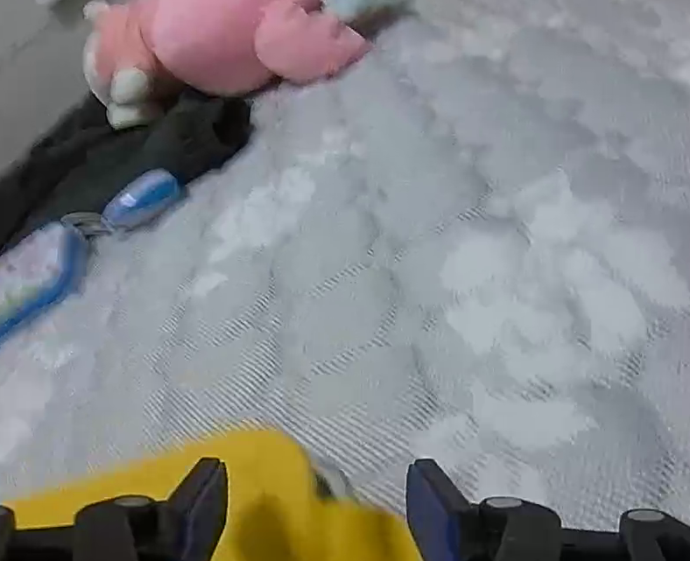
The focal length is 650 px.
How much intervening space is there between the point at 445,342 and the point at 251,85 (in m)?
0.636

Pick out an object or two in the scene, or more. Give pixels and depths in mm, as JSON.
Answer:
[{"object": "pink plush", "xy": [232, 10], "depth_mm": 766}]

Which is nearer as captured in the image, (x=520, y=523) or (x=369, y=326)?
(x=520, y=523)

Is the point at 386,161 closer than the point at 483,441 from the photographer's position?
No

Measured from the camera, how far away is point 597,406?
213 mm

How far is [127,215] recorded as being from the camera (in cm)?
61.0

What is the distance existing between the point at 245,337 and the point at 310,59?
0.474m

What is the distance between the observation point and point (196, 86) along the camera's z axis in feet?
2.791

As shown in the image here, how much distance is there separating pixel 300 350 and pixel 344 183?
0.180m

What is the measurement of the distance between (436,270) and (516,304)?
6.0 cm

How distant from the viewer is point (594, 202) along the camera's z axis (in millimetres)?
308

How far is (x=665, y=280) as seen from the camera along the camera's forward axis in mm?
243

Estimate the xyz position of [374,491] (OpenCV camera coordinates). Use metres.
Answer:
(0.011, 0.078, 0.234)

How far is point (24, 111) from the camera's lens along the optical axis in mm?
1122

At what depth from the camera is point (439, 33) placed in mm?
690

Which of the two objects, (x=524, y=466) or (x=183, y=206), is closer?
(x=524, y=466)

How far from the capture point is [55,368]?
18.45 inches

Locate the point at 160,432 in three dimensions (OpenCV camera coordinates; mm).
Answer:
(-98, 81, 332)
